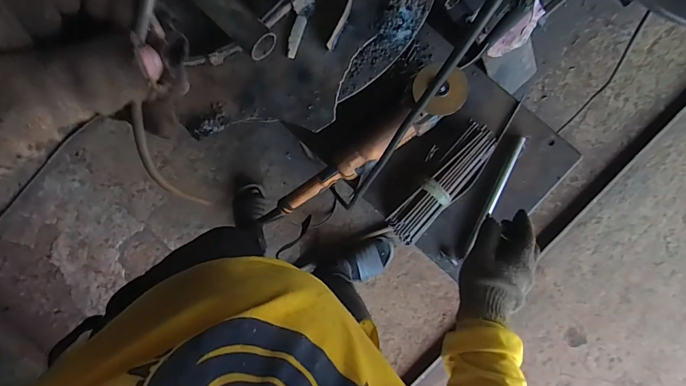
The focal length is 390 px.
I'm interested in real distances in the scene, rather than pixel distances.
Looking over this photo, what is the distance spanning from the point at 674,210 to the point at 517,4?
114.1 cm

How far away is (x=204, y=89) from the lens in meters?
0.415

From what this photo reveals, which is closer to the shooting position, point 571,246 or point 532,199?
point 532,199

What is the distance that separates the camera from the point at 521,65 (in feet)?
3.507

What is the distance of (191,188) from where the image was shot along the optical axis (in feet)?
4.075

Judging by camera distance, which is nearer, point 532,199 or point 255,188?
point 532,199

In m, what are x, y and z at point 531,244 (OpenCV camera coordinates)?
(0.236, 0.064, 0.487)

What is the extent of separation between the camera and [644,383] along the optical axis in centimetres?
128.8

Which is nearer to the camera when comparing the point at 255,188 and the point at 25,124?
the point at 25,124

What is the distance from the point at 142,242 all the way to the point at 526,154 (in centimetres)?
118.0

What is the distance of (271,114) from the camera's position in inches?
16.25

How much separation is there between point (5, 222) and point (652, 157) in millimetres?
2085

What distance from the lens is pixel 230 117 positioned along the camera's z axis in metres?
0.417

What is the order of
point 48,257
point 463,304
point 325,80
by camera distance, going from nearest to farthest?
1. point 325,80
2. point 463,304
3. point 48,257

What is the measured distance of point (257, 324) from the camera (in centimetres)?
25.9

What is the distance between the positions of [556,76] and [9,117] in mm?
1339

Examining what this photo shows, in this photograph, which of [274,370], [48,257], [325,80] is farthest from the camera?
[48,257]

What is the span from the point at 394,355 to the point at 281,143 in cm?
76.6

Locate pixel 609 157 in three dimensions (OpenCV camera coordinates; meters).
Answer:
(0.809, -0.106, 1.178)

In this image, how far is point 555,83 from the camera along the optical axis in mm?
1186

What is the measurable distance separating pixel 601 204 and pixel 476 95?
0.744 meters

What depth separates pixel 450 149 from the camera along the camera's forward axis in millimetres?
688

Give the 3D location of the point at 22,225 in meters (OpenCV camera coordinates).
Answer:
(-1.082, 0.111, 1.312)
